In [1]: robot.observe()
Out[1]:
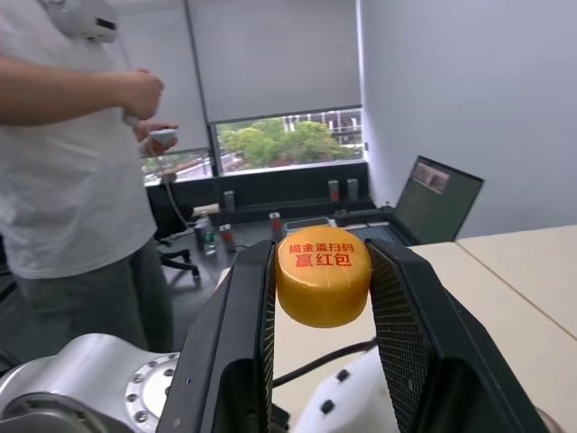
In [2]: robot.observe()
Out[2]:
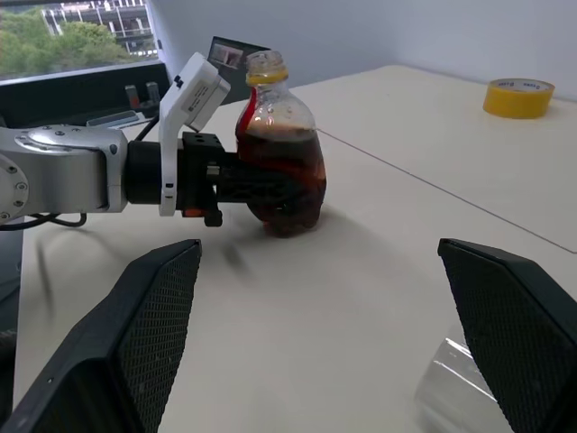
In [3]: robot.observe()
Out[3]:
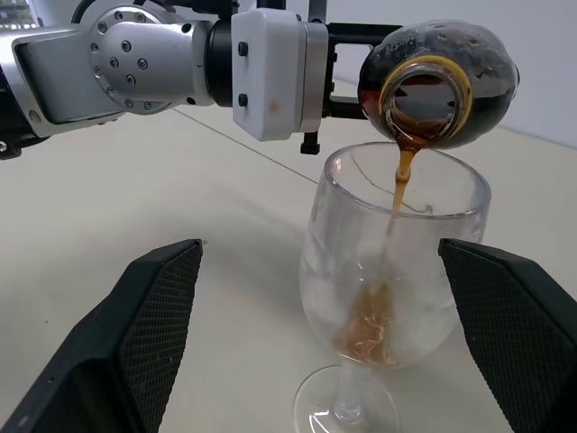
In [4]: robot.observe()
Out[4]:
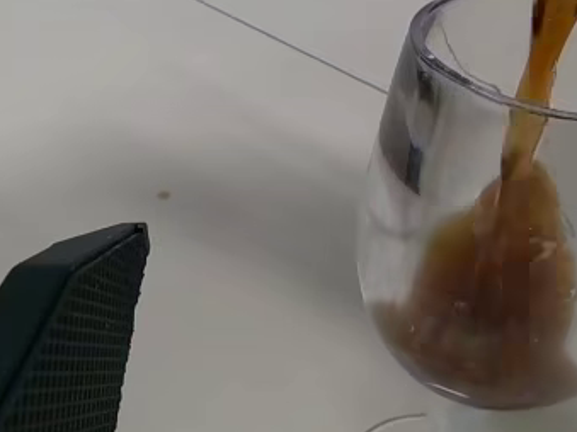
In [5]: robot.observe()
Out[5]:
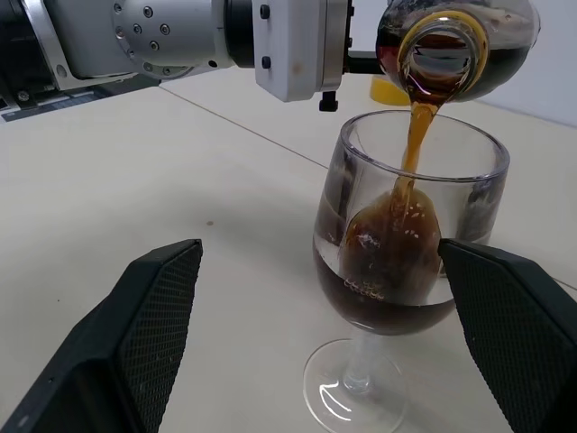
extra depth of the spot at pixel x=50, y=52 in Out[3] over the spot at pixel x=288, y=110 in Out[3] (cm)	4.2
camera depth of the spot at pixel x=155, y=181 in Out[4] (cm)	37.4
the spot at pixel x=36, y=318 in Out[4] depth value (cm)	6.9
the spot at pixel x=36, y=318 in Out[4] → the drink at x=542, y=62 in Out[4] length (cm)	12.4
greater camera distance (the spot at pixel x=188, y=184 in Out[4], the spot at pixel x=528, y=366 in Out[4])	spot at pixel x=188, y=184 in Out[4]
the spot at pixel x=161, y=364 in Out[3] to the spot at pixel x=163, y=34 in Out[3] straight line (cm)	18.5
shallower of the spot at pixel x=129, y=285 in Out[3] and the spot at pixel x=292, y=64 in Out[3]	spot at pixel x=129, y=285 in Out[3]
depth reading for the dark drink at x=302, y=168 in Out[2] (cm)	30.2
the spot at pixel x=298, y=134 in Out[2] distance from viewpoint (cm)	28.8
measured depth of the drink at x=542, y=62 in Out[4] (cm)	14.9
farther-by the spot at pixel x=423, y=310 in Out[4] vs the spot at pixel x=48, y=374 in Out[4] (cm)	8.7
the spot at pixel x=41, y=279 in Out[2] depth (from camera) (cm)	31.6
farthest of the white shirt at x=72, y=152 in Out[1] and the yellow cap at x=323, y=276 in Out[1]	white shirt
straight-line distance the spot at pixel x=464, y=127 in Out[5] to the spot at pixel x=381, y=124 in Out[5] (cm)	3.6
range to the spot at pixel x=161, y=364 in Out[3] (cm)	7.1
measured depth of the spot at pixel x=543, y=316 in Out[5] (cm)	6.2
